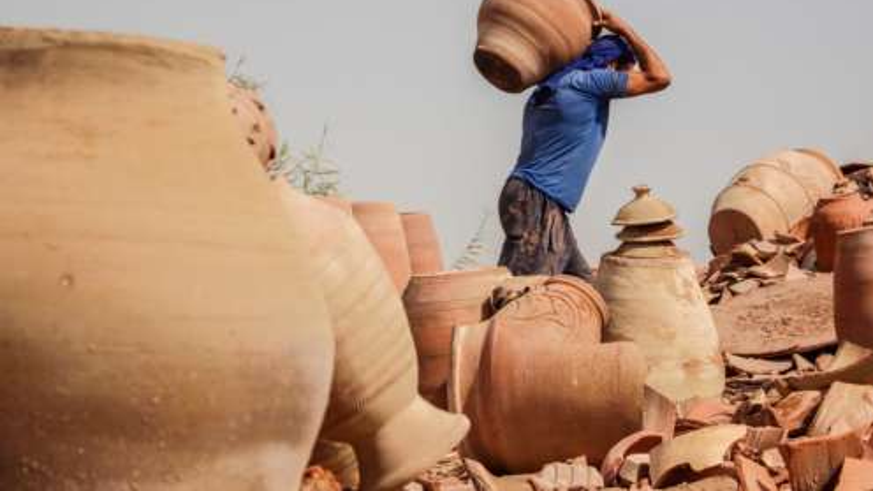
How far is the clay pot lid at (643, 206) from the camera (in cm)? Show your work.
Opposite edges: (611, 219), (676, 216)
Actual span: about 25.6 cm
Apparent span = sqrt((676 - 611)^2 + (219 - 216)^2) = 65 px
Focal length: about 1700 px
Distance = focal length * actual span / apparent span = 1700 * 25.6 / 65 = 669.5 cm
